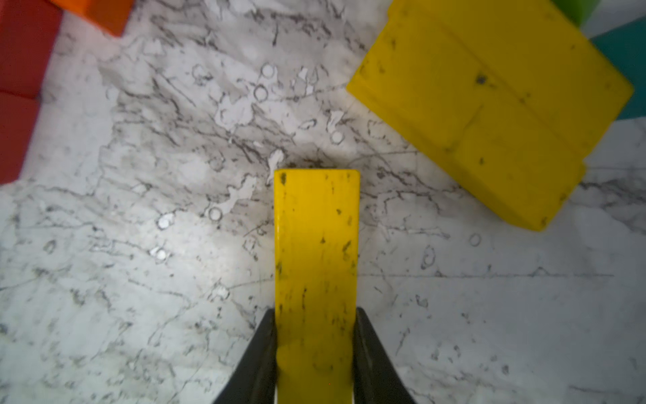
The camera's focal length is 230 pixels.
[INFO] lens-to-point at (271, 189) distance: 9.0 centimeters
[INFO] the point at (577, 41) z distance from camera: 7.7 centimeters
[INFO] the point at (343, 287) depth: 8.0 centimeters
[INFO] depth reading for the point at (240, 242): 9.2 centimeters
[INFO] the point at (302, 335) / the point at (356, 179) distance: 5.4 centimeters
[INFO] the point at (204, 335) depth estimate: 9.6 centimeters
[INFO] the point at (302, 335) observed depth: 7.9 centimeters
